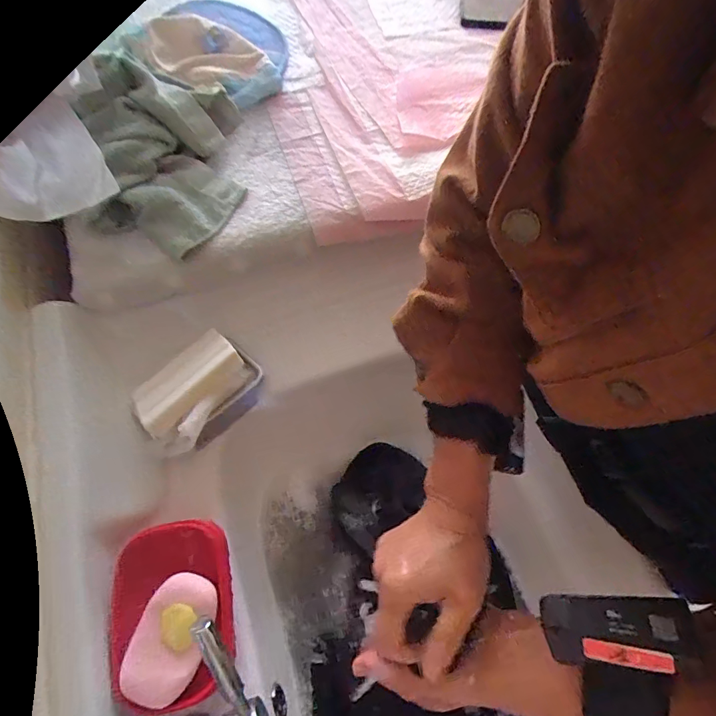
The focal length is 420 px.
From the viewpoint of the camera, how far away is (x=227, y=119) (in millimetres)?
501

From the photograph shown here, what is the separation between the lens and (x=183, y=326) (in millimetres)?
439

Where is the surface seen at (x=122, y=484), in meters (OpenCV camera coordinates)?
(-0.220, 0.118, 0.393)

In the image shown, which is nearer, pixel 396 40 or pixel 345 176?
pixel 345 176

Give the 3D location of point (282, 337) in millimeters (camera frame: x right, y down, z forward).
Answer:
(-86, -23, 477)

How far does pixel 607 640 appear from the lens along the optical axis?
0.699ft

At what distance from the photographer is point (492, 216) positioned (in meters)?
0.174

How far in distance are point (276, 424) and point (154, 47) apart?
46.5cm

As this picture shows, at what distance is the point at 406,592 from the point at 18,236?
0.454 meters

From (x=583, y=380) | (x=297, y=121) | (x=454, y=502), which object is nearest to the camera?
(x=583, y=380)

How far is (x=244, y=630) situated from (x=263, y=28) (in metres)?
0.739

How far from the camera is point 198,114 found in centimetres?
46.3

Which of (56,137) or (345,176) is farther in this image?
(345,176)

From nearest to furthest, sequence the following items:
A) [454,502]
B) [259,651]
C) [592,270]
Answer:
[592,270] → [454,502] → [259,651]

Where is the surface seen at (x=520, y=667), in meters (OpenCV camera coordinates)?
(0.098, 0.186, 0.253)

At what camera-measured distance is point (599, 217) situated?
0.161 meters

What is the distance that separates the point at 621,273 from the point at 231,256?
36.1cm

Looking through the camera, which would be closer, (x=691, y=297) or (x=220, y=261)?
(x=691, y=297)

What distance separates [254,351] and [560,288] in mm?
352

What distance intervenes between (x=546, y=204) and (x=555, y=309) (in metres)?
0.046

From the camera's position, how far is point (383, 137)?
48.9 cm

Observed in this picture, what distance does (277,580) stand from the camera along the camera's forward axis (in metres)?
0.443

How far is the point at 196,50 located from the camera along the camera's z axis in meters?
0.514
